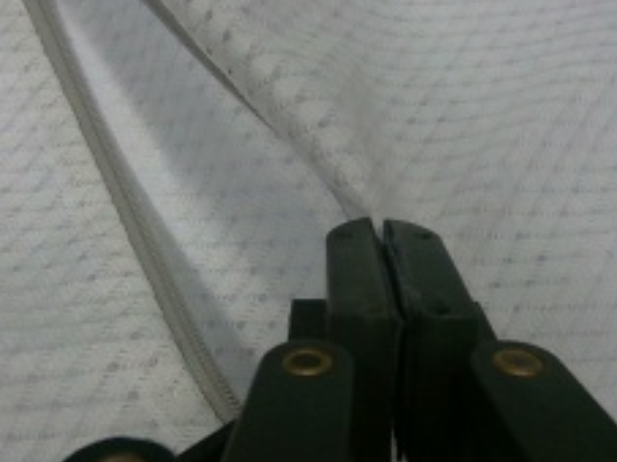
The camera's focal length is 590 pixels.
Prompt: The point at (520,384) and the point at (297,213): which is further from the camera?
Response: The point at (297,213) sits farther back.

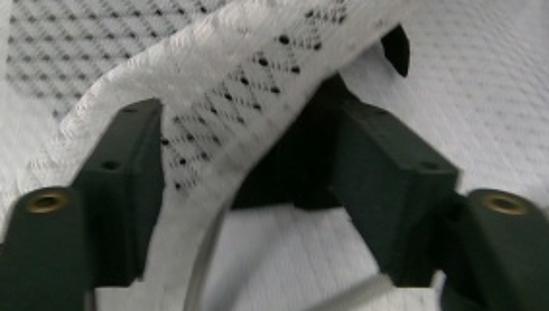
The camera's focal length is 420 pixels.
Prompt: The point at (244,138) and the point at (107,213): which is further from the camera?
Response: The point at (244,138) sits farther back.

